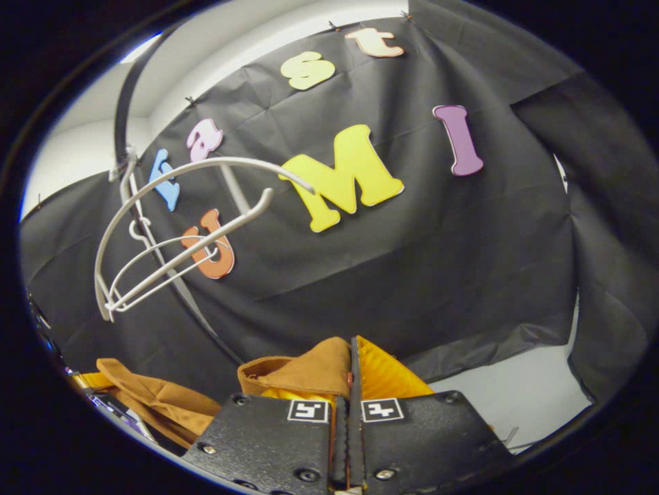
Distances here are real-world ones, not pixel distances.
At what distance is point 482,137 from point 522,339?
45.28 inches

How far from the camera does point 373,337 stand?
2.846 ft

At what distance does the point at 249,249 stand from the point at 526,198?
1.11m

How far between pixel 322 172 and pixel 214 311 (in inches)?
36.16

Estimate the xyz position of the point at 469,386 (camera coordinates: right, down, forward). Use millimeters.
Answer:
(786, 902, 825)

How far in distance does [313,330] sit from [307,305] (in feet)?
0.47

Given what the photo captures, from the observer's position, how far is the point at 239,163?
164mm

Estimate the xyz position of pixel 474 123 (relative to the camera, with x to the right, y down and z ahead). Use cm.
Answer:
(49.5, -50.4, 52.8)

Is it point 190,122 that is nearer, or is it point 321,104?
point 321,104

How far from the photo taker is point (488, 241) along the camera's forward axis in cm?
66.1

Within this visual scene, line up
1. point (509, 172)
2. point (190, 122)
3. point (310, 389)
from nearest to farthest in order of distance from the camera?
point (310, 389) < point (509, 172) < point (190, 122)

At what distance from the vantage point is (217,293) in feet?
3.13

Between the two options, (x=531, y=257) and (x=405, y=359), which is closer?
(x=531, y=257)

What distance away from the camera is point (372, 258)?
0.76 m

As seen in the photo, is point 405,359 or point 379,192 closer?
point 379,192

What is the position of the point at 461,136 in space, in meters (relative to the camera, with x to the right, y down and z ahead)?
(0.435, -0.432, 0.556)

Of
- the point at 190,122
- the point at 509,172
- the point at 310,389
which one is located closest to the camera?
the point at 310,389

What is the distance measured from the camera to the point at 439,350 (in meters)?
0.92

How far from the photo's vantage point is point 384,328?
2.779 ft

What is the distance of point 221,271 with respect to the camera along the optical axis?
92.1 cm

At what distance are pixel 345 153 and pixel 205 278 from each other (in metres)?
0.88

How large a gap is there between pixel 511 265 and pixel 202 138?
1.47 meters

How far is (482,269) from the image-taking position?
699mm
